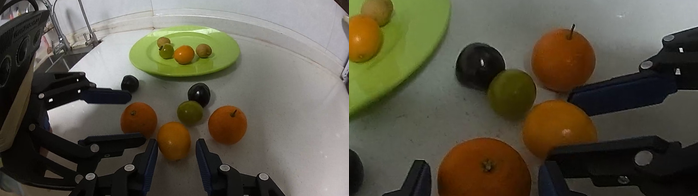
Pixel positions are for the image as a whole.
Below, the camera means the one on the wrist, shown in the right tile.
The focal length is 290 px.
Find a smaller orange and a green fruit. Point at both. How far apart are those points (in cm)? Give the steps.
Smaller orange: at (555, 127), depth: about 12.8 cm
Green fruit: at (511, 92), depth: about 14.9 cm
Difference across the image: about 2.4 cm
Depth difference = 14.9 - 12.8 = 2.1 cm
Total distance = sqrt(difference across the image^2 + depth difference^2) = sqrt(2.4^2 + 2.1^2) = 3.2 cm
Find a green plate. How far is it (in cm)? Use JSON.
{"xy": [402, 38], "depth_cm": 19.7}
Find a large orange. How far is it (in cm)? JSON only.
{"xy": [483, 181], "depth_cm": 10.7}
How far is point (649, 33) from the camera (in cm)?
22.3
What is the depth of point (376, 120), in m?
0.164
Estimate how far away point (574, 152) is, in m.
0.114
